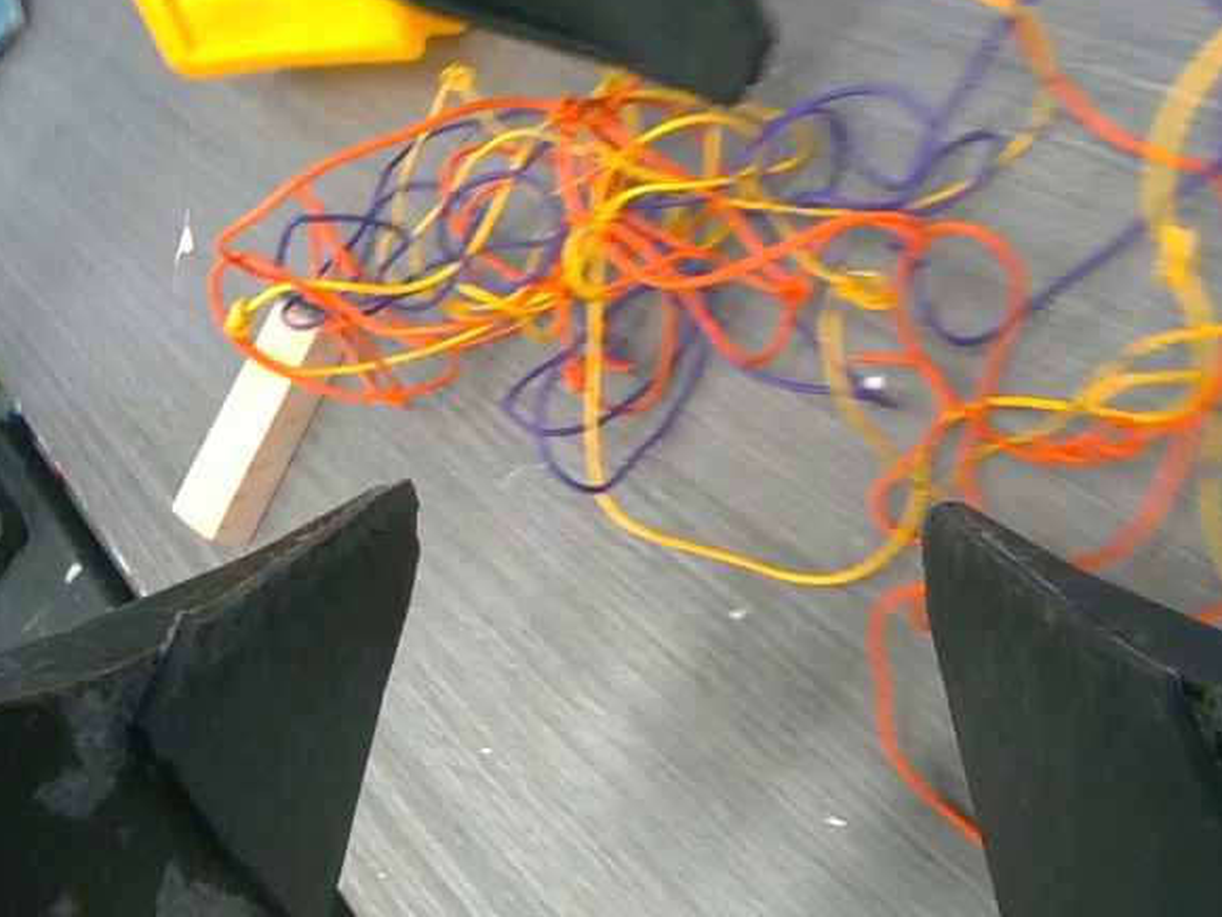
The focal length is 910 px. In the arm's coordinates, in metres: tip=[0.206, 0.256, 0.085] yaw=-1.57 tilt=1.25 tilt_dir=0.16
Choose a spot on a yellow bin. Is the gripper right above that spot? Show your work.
Yellow bin: pixel (241, 1)
Going straight down, the gripper lands at: (806, 580)
Offset right in the image ≈ -0.170 m
Offset up in the image ≈ 0.196 m
Image right, in the arm's axes = (cos(yaw), sin(yaw)) = (cos(-1.57), sin(-1.57)) = (0.001, -1.000)
Image up, in the arm's axes = (-sin(yaw), cos(yaw)) = (1.000, 0.001)
Move = offset right × image right + offset up × image up = -0.170 × (0.001, -1.000) + 0.196 × (1.000, 0.001) = (0.196, 0.170) m
Target = tip + move = (0.206, 0.256) + (0.196, 0.170) = (0.402, 0.426) m
Distance to move = √(0.196² + 0.170²) = 0.259 m
Lined up (within 0.02 m)? 0.259 ≥ 0.02, so no
